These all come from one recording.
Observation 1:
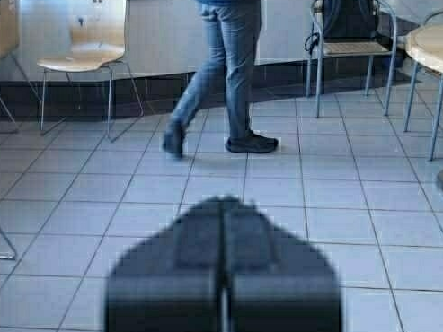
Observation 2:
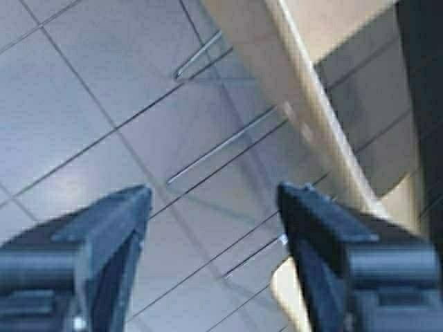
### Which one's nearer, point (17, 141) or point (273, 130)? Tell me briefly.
Point (17, 141) is closer.

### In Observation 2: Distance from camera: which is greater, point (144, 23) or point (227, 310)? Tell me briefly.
That would be point (227, 310).

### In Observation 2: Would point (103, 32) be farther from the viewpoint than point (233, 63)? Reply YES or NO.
NO

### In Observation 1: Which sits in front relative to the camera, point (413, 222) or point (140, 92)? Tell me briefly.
Point (413, 222).

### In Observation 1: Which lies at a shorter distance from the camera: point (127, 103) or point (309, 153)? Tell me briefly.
That would be point (309, 153).

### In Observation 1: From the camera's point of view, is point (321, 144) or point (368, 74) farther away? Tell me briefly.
Point (368, 74), I'd say.

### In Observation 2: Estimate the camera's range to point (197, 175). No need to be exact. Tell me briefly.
Maybe 1.3 meters.

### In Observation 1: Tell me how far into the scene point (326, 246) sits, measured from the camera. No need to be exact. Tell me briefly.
Roughly 2.2 meters.

